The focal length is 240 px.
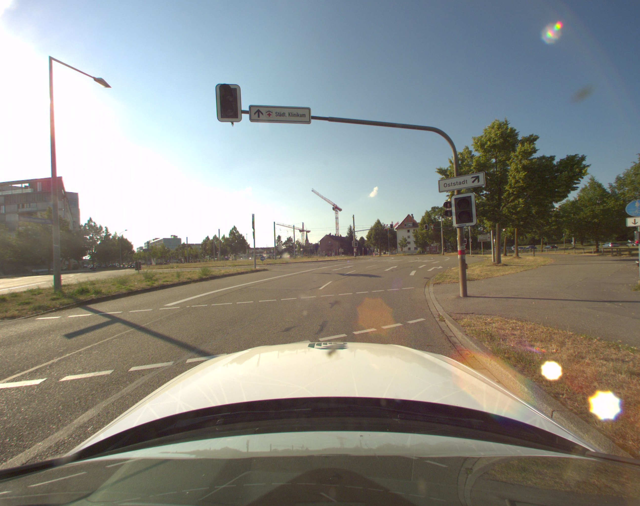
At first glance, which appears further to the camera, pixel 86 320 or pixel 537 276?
pixel 537 276

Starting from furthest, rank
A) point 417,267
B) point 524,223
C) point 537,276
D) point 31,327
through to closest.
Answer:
point 524,223 → point 417,267 → point 537,276 → point 31,327

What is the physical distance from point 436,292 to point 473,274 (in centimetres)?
585

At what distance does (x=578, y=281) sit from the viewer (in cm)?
893

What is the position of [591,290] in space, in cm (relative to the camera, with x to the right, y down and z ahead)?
(773, 112, 693)

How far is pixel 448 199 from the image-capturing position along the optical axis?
55.4 feet

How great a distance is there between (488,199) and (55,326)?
2125cm

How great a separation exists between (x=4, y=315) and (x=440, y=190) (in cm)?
1302

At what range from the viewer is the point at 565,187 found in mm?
12739

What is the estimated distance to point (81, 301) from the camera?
7.92 meters

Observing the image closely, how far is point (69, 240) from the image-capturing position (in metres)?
49.2

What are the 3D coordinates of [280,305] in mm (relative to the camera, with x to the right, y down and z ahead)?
(-1340, 1598, 7243)

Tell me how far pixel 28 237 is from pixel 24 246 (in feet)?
6.33

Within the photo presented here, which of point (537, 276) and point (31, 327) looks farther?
point (537, 276)

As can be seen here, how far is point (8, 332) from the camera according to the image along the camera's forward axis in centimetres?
512

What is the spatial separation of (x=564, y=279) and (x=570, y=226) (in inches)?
1117

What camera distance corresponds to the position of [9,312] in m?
6.78

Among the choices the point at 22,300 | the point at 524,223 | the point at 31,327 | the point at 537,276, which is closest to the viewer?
the point at 31,327

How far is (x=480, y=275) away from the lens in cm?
1213

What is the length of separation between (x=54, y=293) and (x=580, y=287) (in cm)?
1905

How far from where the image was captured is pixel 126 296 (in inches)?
366

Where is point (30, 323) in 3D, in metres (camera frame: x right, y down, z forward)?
(-7.20, 1.73, 5.86)
